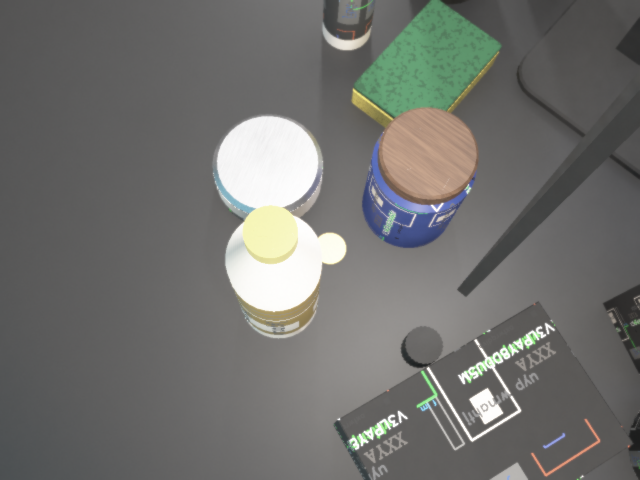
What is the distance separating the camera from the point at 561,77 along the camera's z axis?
606 mm

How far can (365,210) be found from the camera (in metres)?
0.557

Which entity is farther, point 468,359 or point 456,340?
point 456,340

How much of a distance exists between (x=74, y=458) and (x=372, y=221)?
0.278 meters

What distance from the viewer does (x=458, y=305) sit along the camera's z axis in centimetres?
55.6

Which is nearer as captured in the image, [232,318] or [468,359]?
[468,359]

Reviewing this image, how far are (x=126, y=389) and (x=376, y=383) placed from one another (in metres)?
0.186

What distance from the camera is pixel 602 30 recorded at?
620 millimetres

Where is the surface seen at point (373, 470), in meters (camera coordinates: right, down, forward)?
(0.034, 0.146, 0.454)

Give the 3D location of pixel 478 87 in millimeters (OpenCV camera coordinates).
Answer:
(135, -130, 612)

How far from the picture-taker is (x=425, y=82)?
0.579 meters

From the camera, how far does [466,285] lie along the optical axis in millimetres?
467

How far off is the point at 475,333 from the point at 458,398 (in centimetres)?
9.3

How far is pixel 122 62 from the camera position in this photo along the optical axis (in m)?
0.611

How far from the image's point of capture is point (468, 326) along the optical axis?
552 mm

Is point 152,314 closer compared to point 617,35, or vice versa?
point 152,314

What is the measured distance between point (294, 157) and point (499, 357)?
21.2 cm
